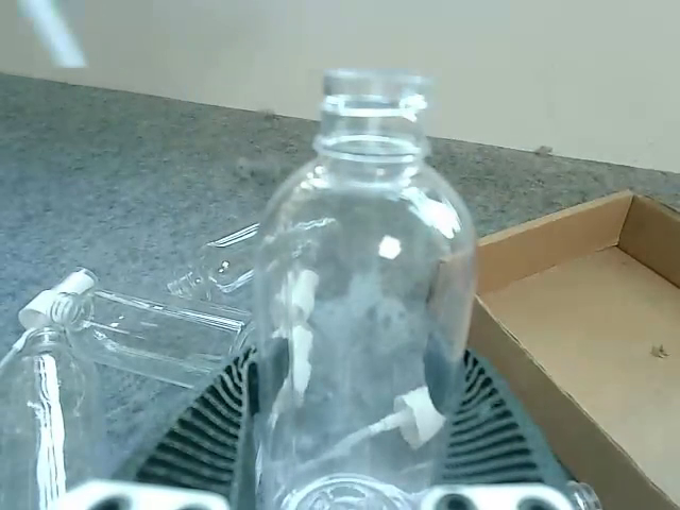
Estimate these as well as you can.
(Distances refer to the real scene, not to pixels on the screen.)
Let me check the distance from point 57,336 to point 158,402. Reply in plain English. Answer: My estimate is 8 cm.
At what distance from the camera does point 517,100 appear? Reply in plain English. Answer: Roughly 42 cm.
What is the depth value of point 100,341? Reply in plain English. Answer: The camera is 26 cm from point 100,341.
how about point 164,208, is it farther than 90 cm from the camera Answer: nope
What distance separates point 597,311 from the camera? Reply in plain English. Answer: Maybe 28 cm.
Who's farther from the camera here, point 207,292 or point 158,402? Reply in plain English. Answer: Point 207,292 is more distant.
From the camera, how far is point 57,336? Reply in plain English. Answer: Roughly 27 cm from the viewpoint.
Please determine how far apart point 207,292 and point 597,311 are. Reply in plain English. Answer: Somewhere around 23 cm.
